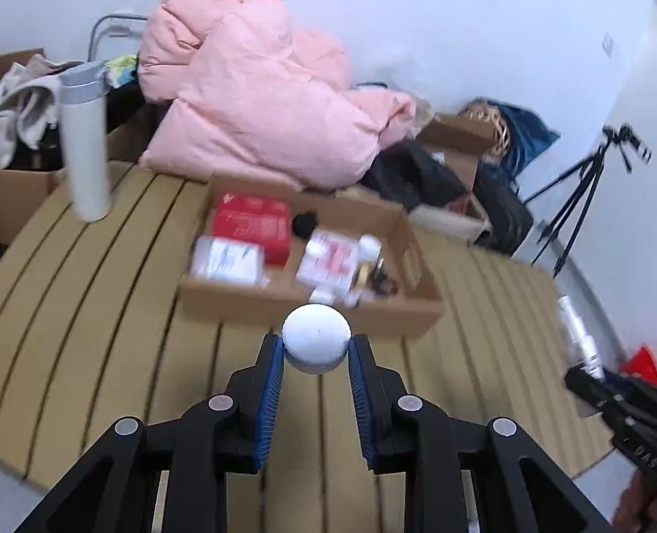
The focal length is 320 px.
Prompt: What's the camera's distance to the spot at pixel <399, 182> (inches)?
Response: roughly 23.8 inches

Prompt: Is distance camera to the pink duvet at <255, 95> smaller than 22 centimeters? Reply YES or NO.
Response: NO

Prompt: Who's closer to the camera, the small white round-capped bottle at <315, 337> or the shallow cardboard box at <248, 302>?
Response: the small white round-capped bottle

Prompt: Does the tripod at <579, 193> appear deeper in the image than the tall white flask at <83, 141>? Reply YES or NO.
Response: YES

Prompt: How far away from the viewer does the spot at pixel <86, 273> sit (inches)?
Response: roughly 12.0 inches

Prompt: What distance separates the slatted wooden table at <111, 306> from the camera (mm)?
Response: roughly 293 millimeters

